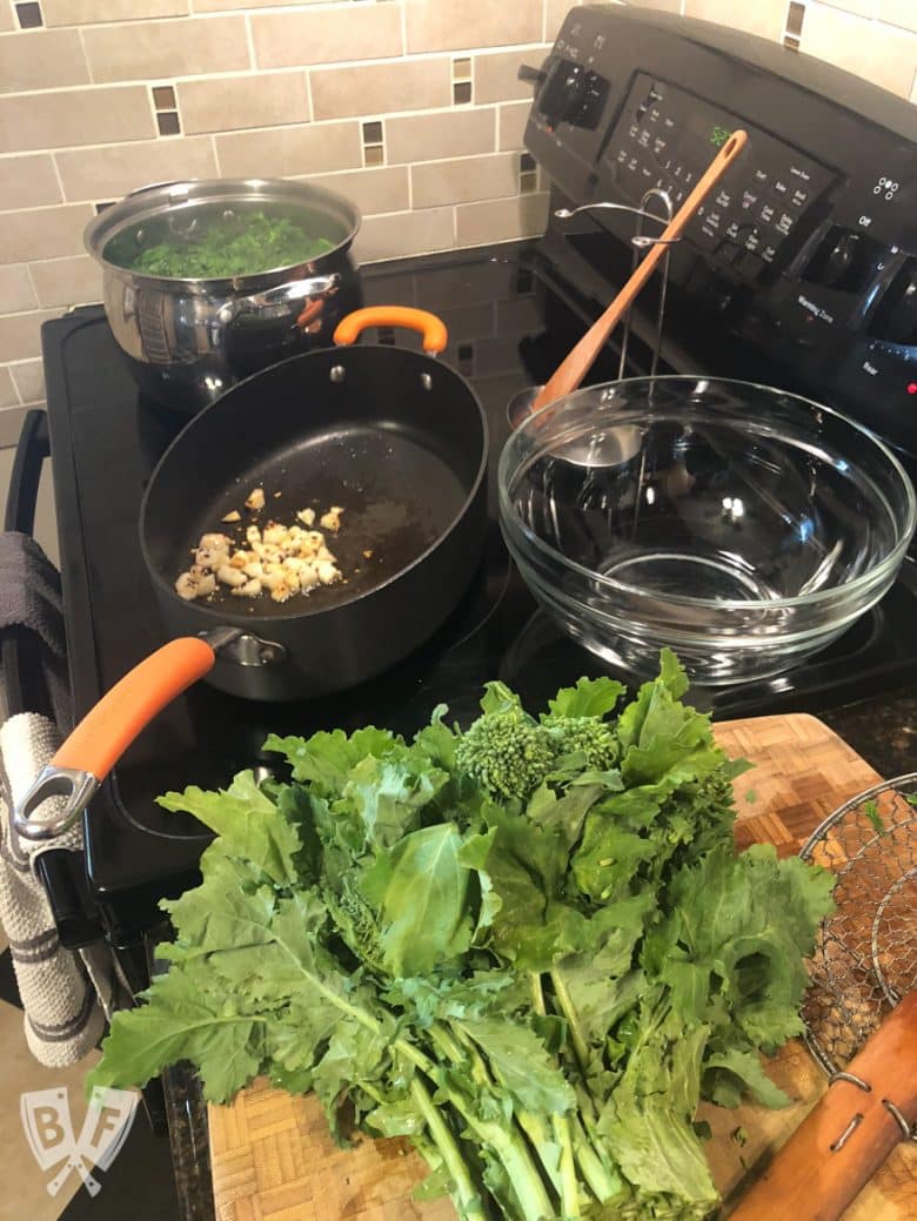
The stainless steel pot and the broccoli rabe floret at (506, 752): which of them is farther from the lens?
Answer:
The stainless steel pot.
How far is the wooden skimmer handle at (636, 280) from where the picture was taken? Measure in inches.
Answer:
46.4 inches.
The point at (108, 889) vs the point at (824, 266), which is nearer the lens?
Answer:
The point at (108, 889).
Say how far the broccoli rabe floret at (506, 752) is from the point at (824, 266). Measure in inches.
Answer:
19.6 inches.
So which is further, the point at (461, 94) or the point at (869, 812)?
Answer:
The point at (461, 94).
